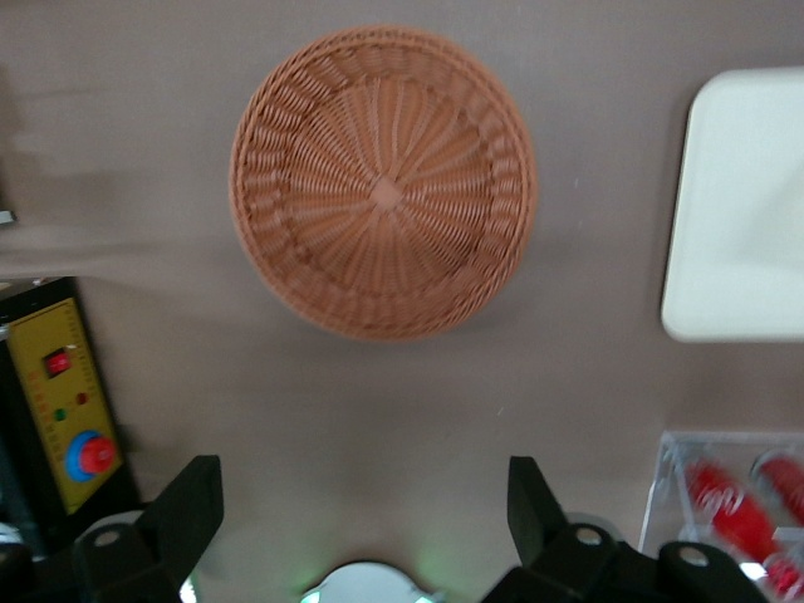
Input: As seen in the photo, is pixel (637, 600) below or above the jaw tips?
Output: below
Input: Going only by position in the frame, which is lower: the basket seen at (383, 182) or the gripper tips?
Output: the gripper tips
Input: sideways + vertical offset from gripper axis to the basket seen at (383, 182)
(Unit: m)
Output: left by 0.008 and up by 0.123
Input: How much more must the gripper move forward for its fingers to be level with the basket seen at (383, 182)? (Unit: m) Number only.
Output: 0.366
